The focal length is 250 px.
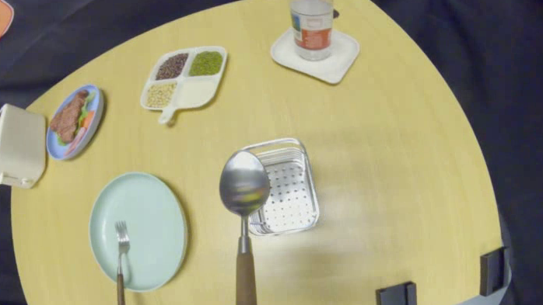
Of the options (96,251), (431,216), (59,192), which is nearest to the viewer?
(431,216)

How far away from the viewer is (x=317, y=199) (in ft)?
1.069

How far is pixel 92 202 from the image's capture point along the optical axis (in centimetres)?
38.8

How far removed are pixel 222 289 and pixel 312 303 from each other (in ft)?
0.424

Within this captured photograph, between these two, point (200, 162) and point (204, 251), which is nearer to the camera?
point (204, 251)

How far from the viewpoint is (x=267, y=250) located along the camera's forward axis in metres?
0.310

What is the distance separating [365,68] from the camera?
39.7 cm

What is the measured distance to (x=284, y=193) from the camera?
331mm

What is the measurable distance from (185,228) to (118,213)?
146mm

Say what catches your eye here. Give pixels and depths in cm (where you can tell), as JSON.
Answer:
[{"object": "spoon", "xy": [243, 227]}, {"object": "divided snack tray", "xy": [183, 80], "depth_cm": 43.1}, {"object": "white coaster", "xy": [330, 67], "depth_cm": 40.3}, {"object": "pale wooden tabletop", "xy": [390, 172], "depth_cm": 32.4}, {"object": "wire cutlery holder", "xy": [285, 187]}, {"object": "white toaster", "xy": [15, 146]}]

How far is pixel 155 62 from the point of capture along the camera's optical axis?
49.5cm

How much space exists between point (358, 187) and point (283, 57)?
0.287 metres

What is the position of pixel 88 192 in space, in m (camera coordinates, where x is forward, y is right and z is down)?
(0.399, -0.367, 0.071)

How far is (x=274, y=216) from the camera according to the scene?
320mm

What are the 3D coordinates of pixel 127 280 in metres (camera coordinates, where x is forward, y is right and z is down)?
(0.308, -0.238, 0.230)

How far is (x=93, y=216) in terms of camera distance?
0.343m

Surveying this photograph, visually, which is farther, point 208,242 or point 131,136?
point 131,136

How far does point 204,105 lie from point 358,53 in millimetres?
295
